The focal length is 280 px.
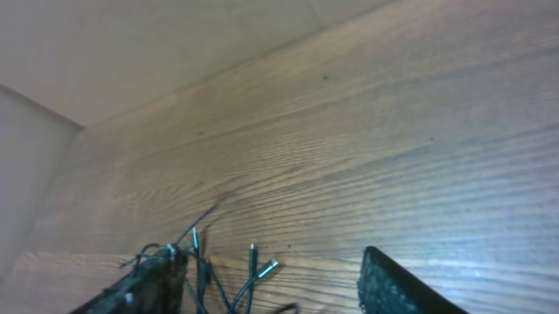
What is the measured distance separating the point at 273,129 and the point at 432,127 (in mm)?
222

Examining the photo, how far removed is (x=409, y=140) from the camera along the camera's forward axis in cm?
32.0

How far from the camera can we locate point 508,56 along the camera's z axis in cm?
30.1

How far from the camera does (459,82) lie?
1.041ft

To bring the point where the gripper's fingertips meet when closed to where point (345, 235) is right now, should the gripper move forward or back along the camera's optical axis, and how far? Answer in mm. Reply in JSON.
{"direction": "forward", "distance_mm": 219}

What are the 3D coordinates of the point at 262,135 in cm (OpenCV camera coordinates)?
(-2.4, -3.2, 45.2)

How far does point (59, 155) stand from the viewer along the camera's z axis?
2.921ft

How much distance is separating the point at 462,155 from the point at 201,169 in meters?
0.385

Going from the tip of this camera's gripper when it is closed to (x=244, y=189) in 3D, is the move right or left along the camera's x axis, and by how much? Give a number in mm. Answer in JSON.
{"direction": "left", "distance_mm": 49}

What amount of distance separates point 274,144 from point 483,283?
0.290 m

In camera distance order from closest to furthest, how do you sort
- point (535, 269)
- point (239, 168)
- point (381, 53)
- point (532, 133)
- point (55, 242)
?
point (535, 269) → point (532, 133) → point (381, 53) → point (239, 168) → point (55, 242)

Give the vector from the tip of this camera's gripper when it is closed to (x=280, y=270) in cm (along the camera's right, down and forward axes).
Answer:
(0.4, 10.2, 24.1)

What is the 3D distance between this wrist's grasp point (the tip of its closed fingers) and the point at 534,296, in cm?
24.2

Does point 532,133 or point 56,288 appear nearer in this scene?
point 532,133

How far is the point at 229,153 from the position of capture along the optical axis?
1.568ft

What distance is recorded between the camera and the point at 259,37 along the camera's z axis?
51.8cm

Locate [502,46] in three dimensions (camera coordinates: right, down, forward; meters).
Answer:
(0.247, -0.120, 0.309)

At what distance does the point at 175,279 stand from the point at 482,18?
42.4cm

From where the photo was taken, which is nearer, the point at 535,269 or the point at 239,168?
the point at 535,269

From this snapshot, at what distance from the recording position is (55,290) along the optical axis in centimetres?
58.8

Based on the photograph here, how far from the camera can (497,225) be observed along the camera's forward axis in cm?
24.6

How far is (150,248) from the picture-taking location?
48.2 centimetres

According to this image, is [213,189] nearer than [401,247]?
No

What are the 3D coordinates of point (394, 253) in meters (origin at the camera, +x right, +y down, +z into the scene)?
(0.116, 0.097, 0.280)

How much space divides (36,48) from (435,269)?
2.743 ft

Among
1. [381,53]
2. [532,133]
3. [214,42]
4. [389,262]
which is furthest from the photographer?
[214,42]

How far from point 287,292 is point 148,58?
0.538m
